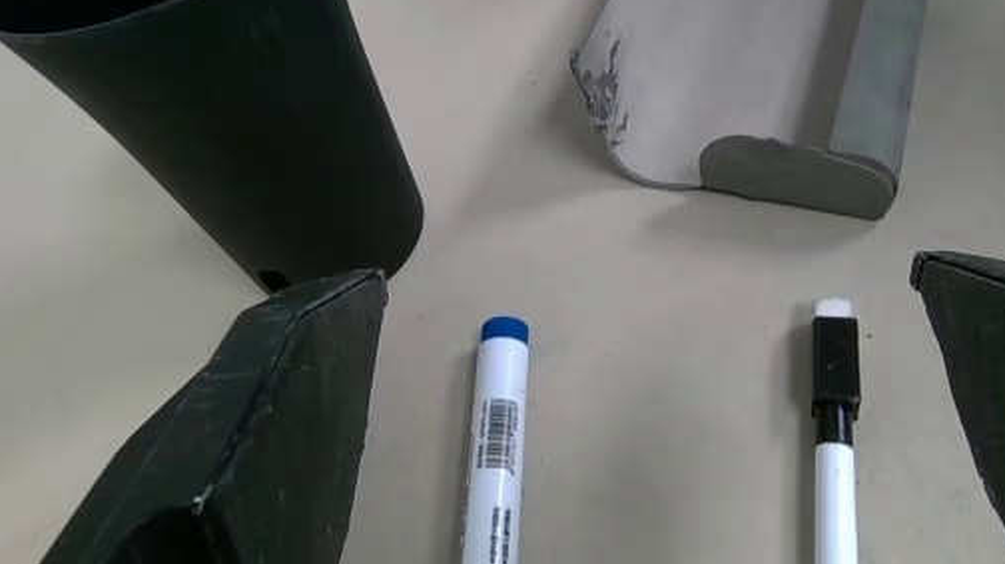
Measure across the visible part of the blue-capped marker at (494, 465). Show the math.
Physical size ≈ 1.2 cm
Edges: (469, 464), (521, 468)
Apparent size = √((521 − 469)² + (468 − 464)²) = 52 px
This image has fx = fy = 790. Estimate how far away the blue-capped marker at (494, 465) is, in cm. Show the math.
Distance = focal length × physical size ÷ apparent size = 790 × 1.2 ÷ 52 = 18.2 cm
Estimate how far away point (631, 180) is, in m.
0.246
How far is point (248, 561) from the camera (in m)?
0.062
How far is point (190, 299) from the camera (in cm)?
24.3
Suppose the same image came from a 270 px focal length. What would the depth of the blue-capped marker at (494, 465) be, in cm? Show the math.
Distance = focal length × physical size ÷ apparent size = 270 × 1.2 ÷ 52 = 6.2 cm
